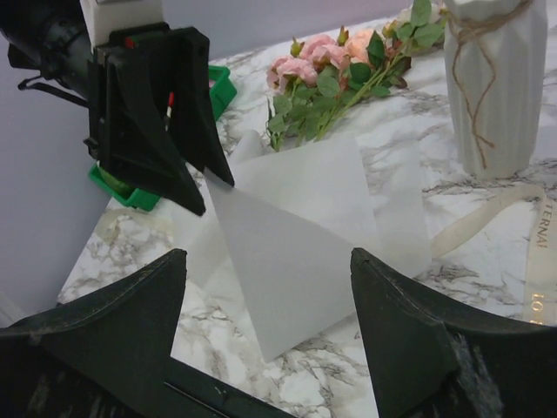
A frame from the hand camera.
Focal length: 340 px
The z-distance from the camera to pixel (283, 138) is 62.3 centimetres.
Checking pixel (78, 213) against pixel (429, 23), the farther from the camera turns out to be pixel (78, 213).
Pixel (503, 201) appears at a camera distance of 40.1 centimetres.
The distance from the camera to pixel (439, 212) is 43.3 centimetres.
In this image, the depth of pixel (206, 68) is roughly 26.0 centimetres.
